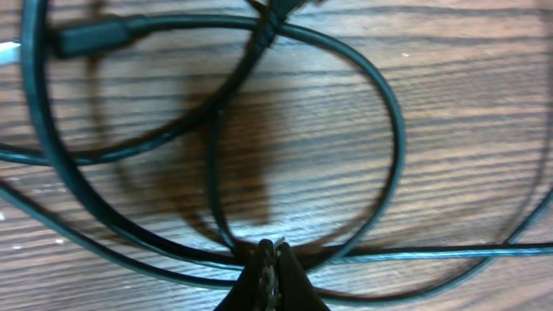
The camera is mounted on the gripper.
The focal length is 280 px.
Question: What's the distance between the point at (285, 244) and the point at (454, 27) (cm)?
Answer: 9.7 centimetres

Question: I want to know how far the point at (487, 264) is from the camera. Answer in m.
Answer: 0.131 metres

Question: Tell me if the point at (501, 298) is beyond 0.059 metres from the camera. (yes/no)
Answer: Yes

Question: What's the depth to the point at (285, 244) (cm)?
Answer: 8.9 centimetres

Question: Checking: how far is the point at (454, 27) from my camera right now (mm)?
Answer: 100 millimetres

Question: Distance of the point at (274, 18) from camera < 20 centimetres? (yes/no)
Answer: Yes

